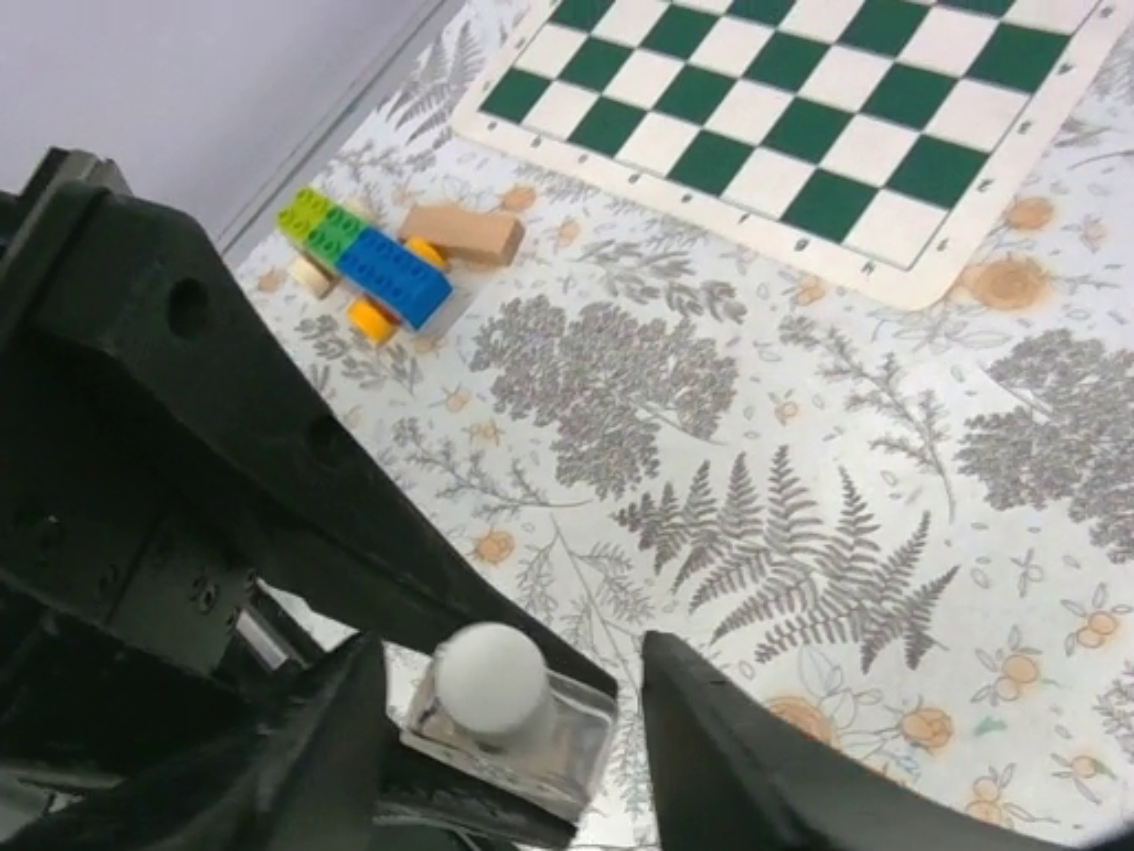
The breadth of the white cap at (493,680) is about 1.5 centimeters.
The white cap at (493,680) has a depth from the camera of 13.0 centimeters.
